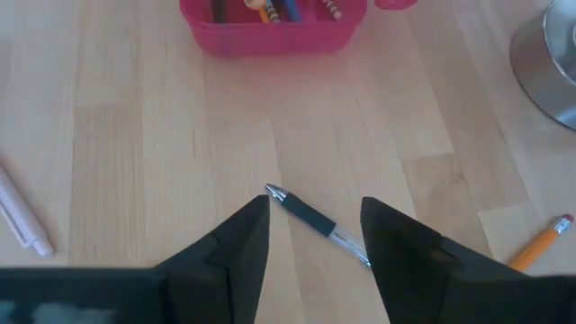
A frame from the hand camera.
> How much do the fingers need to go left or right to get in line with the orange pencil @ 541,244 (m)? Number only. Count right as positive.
+0.170
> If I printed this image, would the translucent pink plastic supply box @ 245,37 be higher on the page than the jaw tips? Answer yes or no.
yes
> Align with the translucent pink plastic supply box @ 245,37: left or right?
left
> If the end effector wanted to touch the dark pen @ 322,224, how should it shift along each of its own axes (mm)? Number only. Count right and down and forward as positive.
[+13, +51, +71]
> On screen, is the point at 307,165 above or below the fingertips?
above
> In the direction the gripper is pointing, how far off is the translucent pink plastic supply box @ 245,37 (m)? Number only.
0.137
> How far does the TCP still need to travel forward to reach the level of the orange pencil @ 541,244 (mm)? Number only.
77
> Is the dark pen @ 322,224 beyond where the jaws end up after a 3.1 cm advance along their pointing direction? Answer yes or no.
yes
